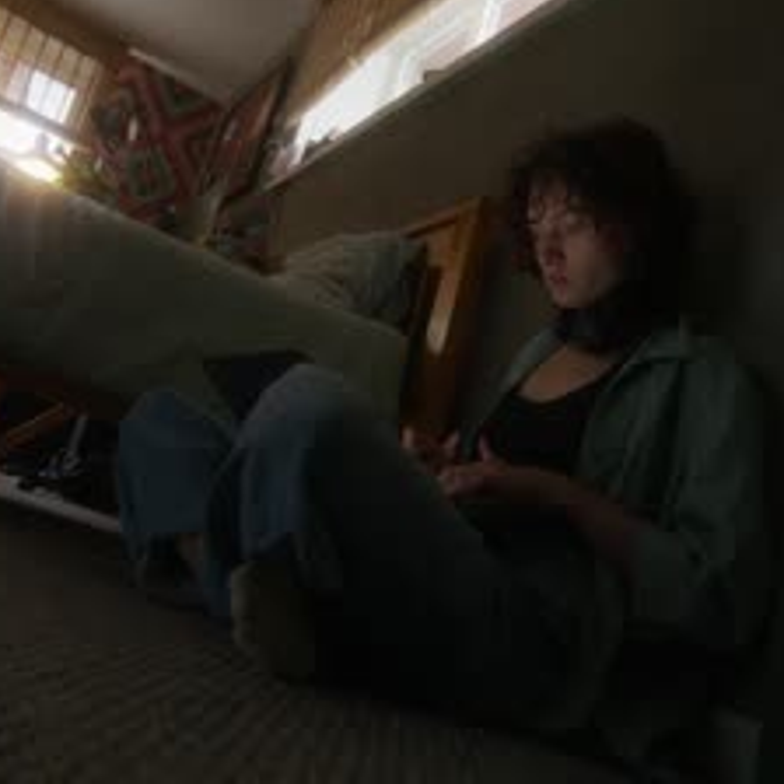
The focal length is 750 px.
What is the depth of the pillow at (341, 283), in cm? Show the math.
Opposite edges: (281, 261), (416, 304)
Physical span ≈ 30.7 cm
Span in the image = √((416 - 281)² + (304 - 261)²) = 142 px
Distance = focal length · physical span / span in the image = 750 · 30.7 / 142 = 162.1 cm
